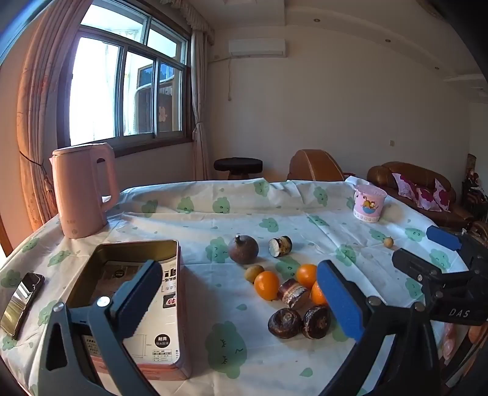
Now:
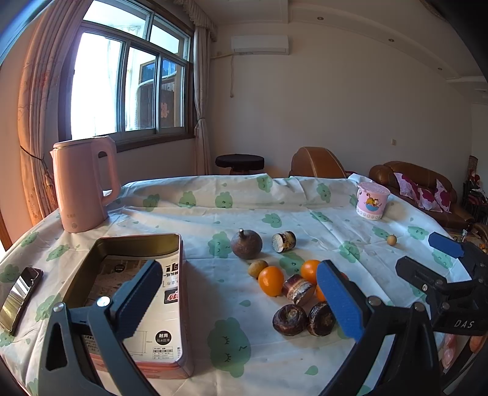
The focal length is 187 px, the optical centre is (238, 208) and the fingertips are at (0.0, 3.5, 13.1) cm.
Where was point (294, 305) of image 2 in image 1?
[289, 308]
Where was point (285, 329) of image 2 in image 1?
[280, 332]
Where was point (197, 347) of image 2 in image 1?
[195, 350]
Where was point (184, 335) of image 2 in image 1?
[182, 339]
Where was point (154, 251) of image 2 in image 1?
[152, 257]
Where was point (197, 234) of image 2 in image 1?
[195, 240]
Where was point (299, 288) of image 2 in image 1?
[294, 292]
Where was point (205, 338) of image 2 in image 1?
[202, 341]
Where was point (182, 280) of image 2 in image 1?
[180, 285]
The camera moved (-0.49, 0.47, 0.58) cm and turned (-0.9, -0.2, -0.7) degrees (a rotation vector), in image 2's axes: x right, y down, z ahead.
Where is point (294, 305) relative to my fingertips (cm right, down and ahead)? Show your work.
In image 1: (289, 308)
Lens distortion: too large to triangulate
Depth ≈ 18.1 cm
Right of the camera ≈ 6.2 cm
Down from the camera ≈ 10.8 cm
From the fingertips = (right, down, depth) - fingertips = (6.2, 10.8, 18.1) - (0.0, 3.5, 13.1) = (6.2, 7.3, 5.0) cm
Between the fingers? no
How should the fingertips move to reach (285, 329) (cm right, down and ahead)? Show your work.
In image 1: (280, 332)
Lens distortion: too large to triangulate
Depth ≈ 16.0 cm
Right of the camera ≈ 4.9 cm
Down from the camera ≈ 12.6 cm
From the fingertips = (right, down, depth) - fingertips = (4.9, 12.6, 16.0) - (0.0, 3.5, 13.1) = (4.9, 9.1, 2.9) cm
Between the fingers? no
